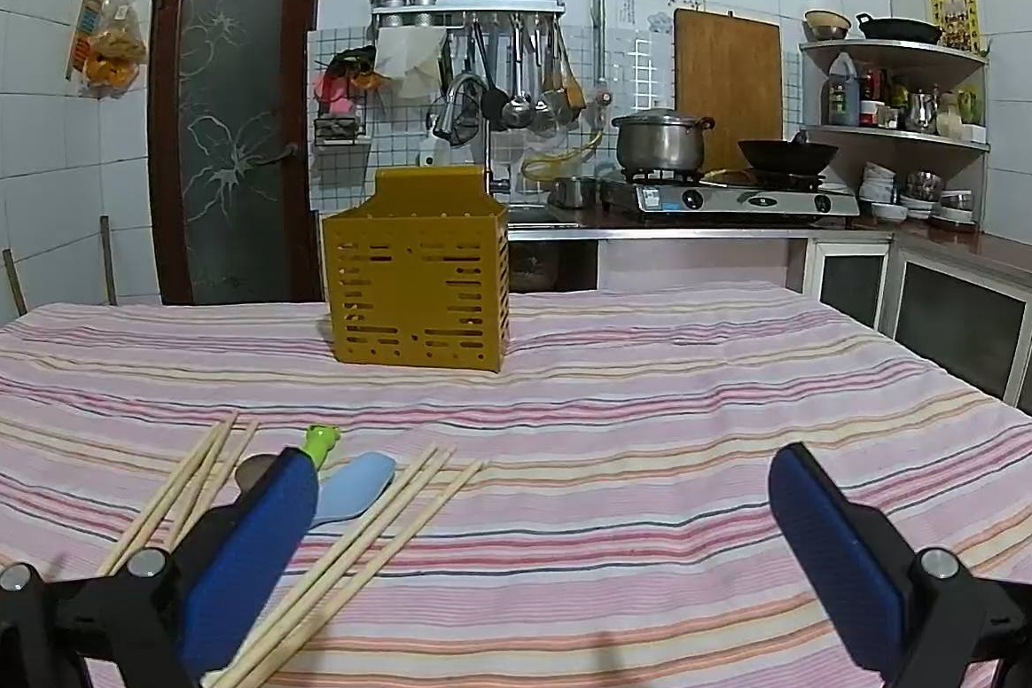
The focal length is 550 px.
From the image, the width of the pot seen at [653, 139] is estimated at 16.3cm.
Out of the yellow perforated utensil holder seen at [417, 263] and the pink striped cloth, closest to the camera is the pink striped cloth.
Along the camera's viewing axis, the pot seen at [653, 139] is 138.6cm out.
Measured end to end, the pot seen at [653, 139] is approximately 23.2cm.
